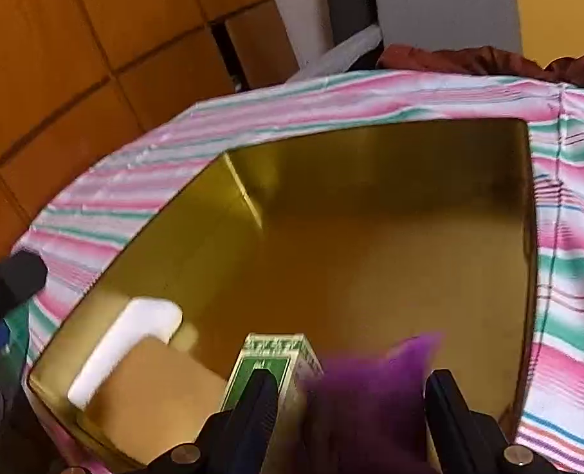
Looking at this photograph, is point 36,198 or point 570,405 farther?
point 36,198

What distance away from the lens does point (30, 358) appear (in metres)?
0.341

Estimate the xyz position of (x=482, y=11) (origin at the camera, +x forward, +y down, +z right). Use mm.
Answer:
(760, -561, 429)

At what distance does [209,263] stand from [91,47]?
0.828 m

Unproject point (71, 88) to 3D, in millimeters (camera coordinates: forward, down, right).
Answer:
(798, -363, -539)

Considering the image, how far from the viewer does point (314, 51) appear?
143.1cm

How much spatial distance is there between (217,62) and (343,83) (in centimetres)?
75.1

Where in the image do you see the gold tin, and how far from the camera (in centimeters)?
(391, 236), 26.7 centimeters

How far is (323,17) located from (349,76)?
0.940 m

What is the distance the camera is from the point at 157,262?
31.7cm

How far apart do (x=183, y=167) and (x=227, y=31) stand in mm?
835

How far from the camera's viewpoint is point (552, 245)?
0.198 metres

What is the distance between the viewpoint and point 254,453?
87 millimetres

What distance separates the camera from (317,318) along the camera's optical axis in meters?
0.236

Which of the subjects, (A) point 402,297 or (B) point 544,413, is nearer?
(B) point 544,413

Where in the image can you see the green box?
(276, 361)

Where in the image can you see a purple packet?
(372, 415)

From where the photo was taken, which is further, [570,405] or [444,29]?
[444,29]

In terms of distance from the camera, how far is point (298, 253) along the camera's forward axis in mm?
293

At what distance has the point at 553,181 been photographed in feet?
0.761
